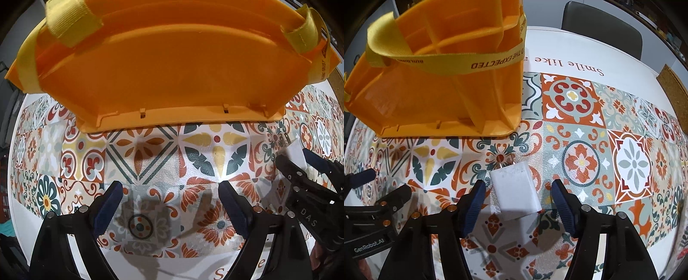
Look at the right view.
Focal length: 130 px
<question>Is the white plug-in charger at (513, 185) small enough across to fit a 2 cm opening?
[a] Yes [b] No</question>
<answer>[b]</answer>
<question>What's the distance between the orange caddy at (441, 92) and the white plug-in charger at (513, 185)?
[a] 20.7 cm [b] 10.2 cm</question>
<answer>[b]</answer>
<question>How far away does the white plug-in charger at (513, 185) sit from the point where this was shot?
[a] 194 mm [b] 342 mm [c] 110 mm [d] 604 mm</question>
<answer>[c]</answer>
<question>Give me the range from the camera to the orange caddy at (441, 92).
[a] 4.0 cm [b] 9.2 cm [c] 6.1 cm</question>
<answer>[b]</answer>
